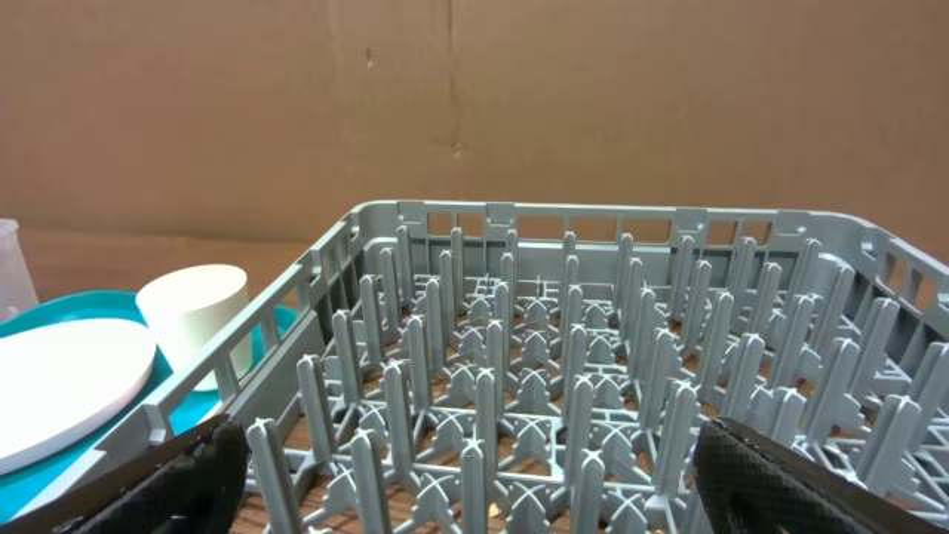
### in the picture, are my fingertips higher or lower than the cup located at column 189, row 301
lower

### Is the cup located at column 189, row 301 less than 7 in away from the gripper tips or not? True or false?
false

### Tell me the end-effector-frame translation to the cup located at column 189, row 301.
left by 8.4 in / down by 4.1 in / forward by 9.6 in

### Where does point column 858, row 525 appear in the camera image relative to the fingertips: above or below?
below

